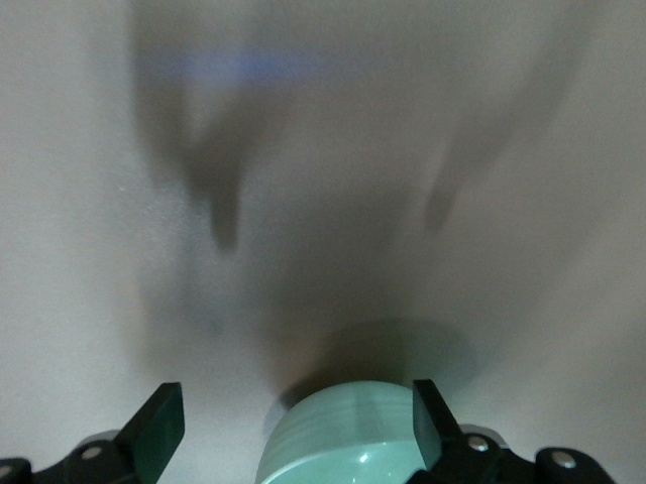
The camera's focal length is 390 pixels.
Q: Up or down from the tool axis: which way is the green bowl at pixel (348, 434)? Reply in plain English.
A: Shift down.
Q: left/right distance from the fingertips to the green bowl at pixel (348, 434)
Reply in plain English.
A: It comes to 2.2 cm right.
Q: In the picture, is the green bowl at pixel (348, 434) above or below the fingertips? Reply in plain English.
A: In the picture, the green bowl at pixel (348, 434) is below the fingertips.
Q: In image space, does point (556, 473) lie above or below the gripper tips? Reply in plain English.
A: Point (556, 473) appears below the gripper tips in the image.
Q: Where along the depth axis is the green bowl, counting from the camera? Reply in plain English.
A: Approximately 19.1 cm.
